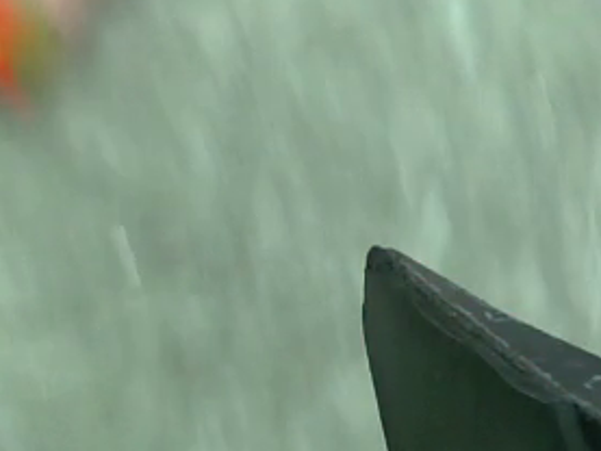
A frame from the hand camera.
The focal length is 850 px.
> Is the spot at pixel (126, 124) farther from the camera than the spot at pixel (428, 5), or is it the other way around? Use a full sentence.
Between the spot at pixel (126, 124) and the spot at pixel (428, 5), the one lying at greater depth is the spot at pixel (428, 5).
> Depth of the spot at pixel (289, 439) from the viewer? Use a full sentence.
In camera coordinates, the spot at pixel (289, 439) has a depth of 0.405 m.
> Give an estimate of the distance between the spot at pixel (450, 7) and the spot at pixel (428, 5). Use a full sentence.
The estimated distance from the spot at pixel (428, 5) to the spot at pixel (450, 7) is 0.014 m.
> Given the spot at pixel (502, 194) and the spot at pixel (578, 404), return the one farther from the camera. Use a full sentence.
Comparing the spot at pixel (502, 194) with the spot at pixel (578, 404), the object at greater depth is the spot at pixel (502, 194).
